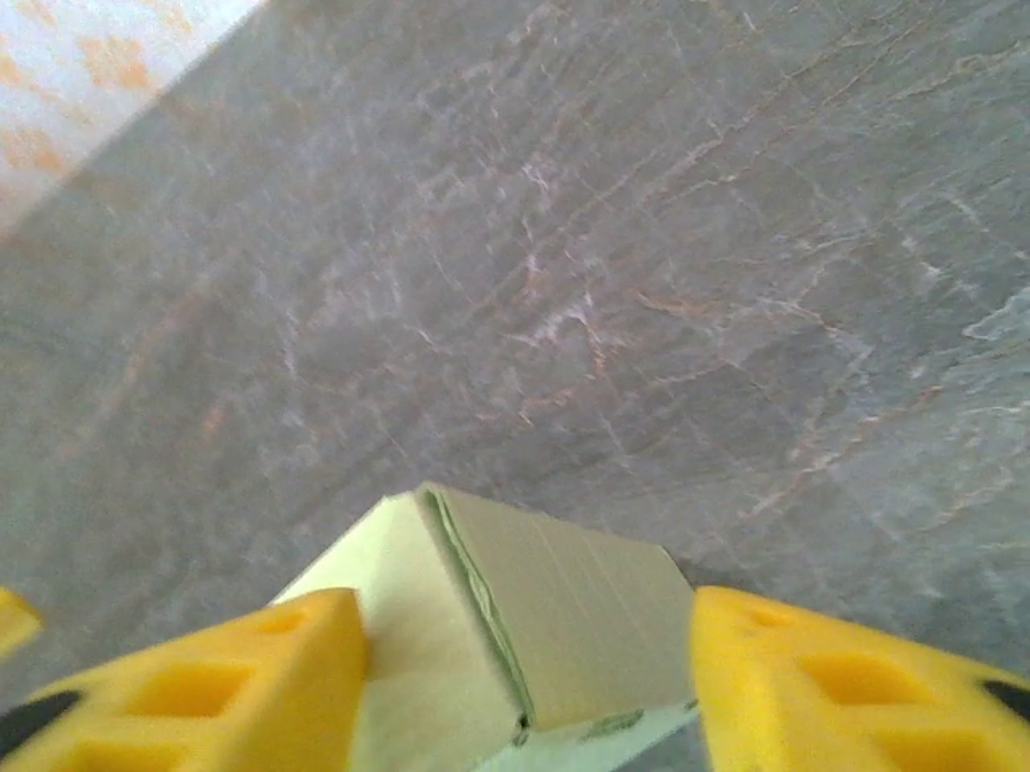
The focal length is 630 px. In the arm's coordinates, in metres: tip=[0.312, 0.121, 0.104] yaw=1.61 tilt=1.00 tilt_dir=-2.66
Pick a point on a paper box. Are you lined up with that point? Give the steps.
Paper box: at (527, 634)
Where the gripper would land if lowered straight down: (553, 619)
Error right in the image ≈ -0.003 m
Error up in the image ≈ -0.002 m
Image right, in the arm's axes = (cos(yaw), sin(yaw)) = (cos(1.61), sin(1.61)) = (-0.039, 0.999)
Image up, in the arm's axes = (-sin(yaw), cos(yaw)) = (-0.999, -0.039)
Move = error right · image right + error up · image up = -0.003 · (-0.039, 0.999) + (-0.002) · (-0.999, -0.039) = (0.002, -0.003) m
New position = tip + move = (0.312, 0.121) + (0.002, -0.003) = (0.314, 0.118) m
Length of the move = √(0.002² + (-0.003)²) = 0.004 m
Lined up (within 0.02 m)? 0.004 < 0.02, so yes
